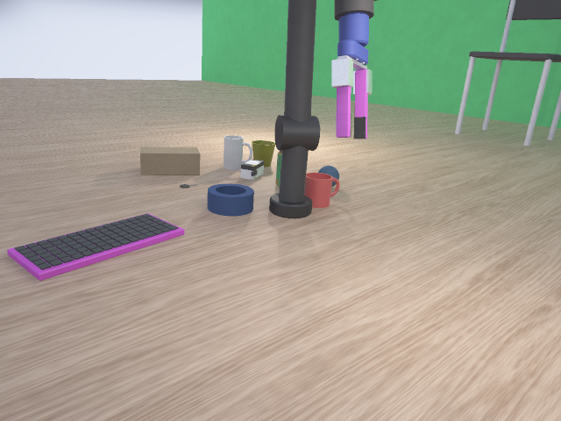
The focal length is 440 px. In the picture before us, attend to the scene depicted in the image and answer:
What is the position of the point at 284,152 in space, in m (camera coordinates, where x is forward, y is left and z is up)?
(1.044, -0.009, 0.139)

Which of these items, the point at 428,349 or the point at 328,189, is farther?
the point at 328,189

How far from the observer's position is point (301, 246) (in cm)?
90.8

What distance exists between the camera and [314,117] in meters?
1.031

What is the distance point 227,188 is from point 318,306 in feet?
1.696

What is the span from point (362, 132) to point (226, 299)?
0.366m

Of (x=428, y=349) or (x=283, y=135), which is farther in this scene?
(x=283, y=135)

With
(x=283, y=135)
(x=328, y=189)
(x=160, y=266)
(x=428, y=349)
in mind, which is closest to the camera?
(x=428, y=349)

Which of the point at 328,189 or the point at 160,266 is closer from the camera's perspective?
the point at 160,266

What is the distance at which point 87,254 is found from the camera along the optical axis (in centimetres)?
76.2

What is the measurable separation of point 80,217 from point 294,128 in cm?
52.5

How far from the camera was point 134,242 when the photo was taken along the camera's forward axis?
2.733 ft

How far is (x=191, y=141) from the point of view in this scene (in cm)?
189.5

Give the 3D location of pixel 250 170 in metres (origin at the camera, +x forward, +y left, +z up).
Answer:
(1.364, 0.095, 0.125)

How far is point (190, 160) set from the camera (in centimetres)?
135.8

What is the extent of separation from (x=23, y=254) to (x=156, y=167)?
0.629 m

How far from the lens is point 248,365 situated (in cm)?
54.8

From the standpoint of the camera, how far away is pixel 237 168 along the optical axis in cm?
147.8

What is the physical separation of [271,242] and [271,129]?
153.1cm

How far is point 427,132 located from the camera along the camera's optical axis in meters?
2.611

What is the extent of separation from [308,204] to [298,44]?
36.9 cm

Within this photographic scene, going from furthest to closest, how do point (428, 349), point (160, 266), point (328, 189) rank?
point (328, 189)
point (160, 266)
point (428, 349)

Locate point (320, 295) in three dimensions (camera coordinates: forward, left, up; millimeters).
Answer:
(727, -66, -140)
